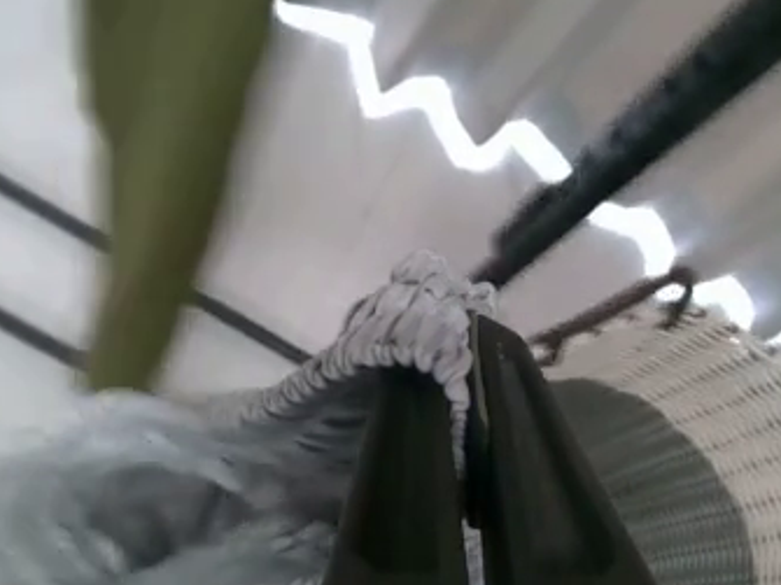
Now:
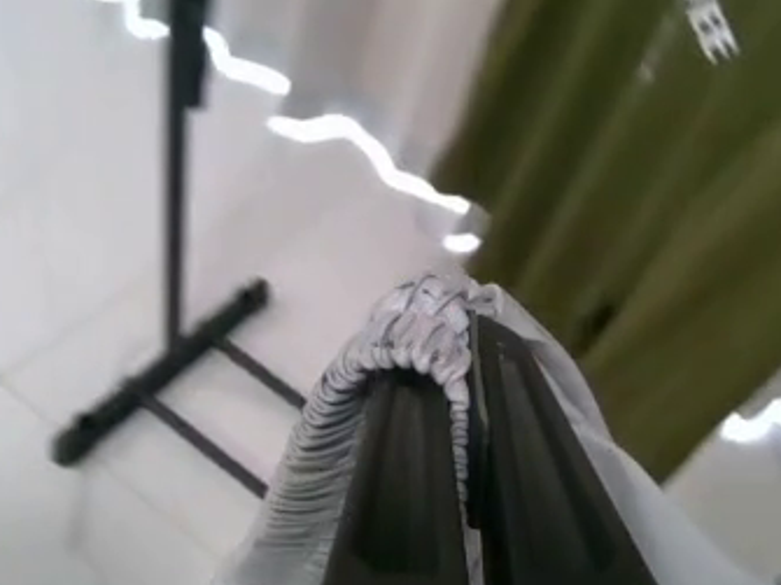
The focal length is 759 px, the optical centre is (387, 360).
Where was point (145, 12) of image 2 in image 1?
out of view
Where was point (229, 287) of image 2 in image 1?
out of view
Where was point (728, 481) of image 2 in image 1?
[454, 206]
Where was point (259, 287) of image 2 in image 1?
out of view
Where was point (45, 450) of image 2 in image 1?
out of view
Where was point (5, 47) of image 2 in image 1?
out of view
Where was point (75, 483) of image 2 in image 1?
out of view
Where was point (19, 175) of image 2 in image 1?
out of view
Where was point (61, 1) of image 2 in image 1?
out of view
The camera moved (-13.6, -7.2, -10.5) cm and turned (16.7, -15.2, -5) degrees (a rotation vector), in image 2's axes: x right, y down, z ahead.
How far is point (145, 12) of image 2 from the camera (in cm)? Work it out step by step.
Match in image 1: out of view, so can't triangulate
Depth by eye ≈ 150.9 cm
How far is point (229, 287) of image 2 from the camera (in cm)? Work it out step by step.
Match in image 1: out of view, so can't triangulate
Depth by eye ≈ 117.9 cm
